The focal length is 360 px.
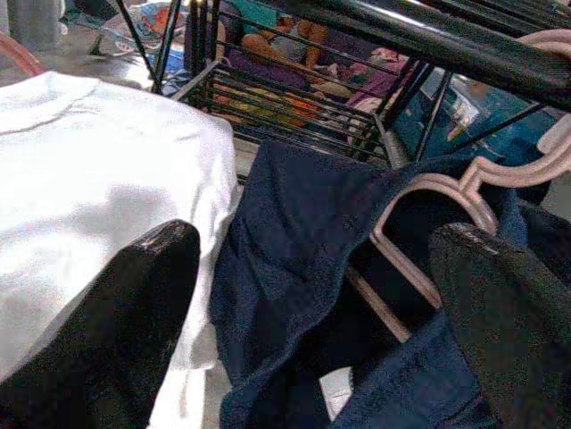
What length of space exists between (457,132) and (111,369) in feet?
3.377

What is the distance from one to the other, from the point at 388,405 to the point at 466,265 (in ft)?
0.537

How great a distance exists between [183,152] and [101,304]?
253mm

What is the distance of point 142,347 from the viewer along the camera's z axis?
0.229ft

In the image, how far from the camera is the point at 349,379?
0.812 feet

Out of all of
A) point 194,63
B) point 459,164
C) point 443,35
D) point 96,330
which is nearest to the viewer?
point 96,330

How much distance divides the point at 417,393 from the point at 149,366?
182 millimetres

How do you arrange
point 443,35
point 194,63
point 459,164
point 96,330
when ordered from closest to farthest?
point 96,330, point 443,35, point 459,164, point 194,63

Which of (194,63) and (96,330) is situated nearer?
(96,330)

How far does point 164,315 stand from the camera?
80mm

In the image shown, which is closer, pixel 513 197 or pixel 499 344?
pixel 499 344

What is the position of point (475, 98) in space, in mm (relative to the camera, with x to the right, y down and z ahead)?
(487, -287, 917)

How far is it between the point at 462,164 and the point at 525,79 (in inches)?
2.65

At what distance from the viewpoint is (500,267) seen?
0.238 feet

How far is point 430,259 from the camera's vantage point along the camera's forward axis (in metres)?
0.105

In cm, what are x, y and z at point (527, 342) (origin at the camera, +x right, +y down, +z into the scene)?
(4.5, 2.4, 6.7)

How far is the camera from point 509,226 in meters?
0.199

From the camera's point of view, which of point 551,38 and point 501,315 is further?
point 551,38

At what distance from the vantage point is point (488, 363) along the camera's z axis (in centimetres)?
7.9

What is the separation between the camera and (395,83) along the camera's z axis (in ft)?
3.178

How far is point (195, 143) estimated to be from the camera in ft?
1.017

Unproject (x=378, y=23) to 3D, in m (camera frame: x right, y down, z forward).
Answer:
(0.039, -0.078, 0.150)
